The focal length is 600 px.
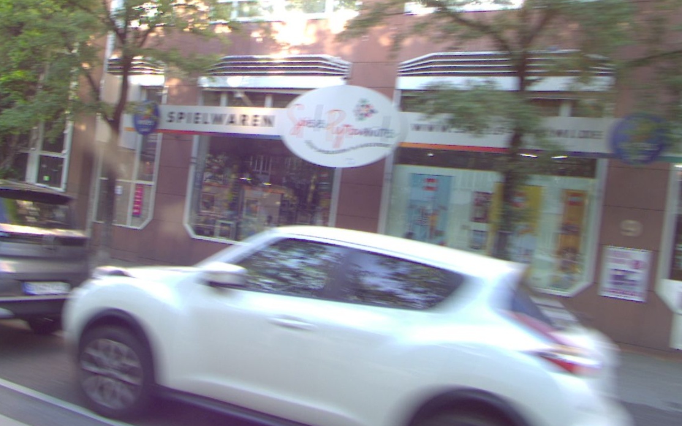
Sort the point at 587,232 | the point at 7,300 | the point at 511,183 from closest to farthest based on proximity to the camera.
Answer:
1. the point at 7,300
2. the point at 511,183
3. the point at 587,232

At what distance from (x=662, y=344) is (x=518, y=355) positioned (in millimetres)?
9075

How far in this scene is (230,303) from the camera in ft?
13.3

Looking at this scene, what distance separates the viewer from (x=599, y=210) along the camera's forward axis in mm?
11747

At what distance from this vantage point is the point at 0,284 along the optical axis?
5.09 m

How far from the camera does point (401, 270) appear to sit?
3.78 m

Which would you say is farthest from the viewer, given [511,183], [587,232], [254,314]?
[587,232]

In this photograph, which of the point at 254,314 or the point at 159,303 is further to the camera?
the point at 159,303

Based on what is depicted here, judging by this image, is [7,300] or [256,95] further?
[256,95]

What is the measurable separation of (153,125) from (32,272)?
8.61 metres

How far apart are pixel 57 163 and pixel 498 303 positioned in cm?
1416

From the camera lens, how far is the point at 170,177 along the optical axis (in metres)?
15.0

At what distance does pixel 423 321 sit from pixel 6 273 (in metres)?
3.81

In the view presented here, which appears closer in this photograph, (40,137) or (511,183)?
(511,183)

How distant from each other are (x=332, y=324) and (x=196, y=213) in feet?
39.7

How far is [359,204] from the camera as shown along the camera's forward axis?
43.4 ft

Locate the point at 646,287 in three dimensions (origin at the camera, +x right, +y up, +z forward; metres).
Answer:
(5.20, -1.26, 11.39)

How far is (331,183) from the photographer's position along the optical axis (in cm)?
1382

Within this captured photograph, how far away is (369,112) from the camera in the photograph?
11717 millimetres

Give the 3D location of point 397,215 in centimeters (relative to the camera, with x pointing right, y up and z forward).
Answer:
(115, -5, 1324)

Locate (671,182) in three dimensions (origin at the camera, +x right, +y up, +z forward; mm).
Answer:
(5562, 497, 11374)

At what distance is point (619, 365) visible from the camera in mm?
9924

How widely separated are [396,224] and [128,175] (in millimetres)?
7291
